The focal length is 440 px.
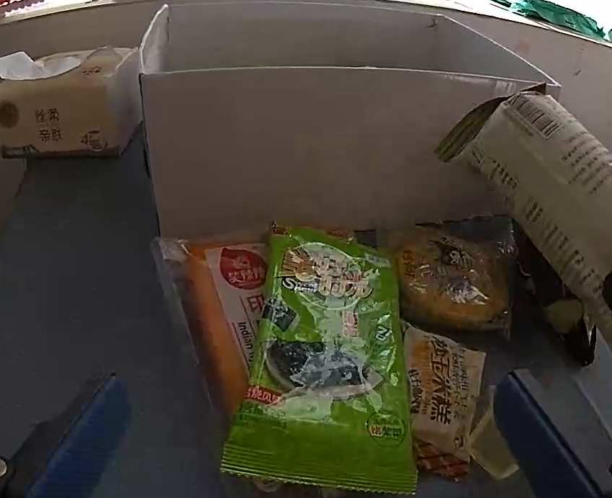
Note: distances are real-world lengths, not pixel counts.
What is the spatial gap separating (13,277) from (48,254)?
31 millimetres

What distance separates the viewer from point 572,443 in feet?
0.23

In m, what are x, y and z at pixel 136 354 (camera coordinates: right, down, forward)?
(-0.092, 0.057, 0.223)

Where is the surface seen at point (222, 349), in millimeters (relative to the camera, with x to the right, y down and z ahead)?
(-39, 47, 199)

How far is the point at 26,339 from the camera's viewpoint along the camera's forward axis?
220 millimetres

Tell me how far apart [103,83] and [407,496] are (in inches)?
14.18

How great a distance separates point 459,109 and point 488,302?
12.3 cm

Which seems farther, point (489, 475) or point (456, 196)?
point (456, 196)

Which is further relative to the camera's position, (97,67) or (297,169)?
(97,67)

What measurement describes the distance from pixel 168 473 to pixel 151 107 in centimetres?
18.4

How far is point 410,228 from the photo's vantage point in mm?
302

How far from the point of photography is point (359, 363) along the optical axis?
7.53 inches

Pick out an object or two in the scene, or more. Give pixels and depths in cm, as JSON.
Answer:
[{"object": "green packet", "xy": [331, 359], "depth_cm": 18.7}]

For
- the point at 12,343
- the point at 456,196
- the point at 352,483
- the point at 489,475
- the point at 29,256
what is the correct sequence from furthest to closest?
the point at 456,196
the point at 29,256
the point at 12,343
the point at 489,475
the point at 352,483

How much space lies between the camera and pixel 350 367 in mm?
188

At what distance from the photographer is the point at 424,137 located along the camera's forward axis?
0.27 metres

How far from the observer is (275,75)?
0.22m

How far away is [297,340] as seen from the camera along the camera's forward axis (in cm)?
18.9
